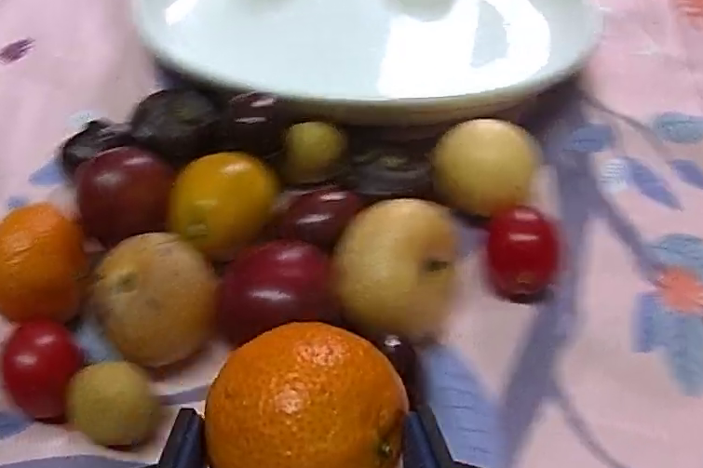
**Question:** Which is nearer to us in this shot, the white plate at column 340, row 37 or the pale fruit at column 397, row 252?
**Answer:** the pale fruit

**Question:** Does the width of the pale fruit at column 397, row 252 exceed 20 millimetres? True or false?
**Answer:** true

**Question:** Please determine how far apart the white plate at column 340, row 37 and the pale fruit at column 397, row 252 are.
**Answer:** roughly 6.7 inches

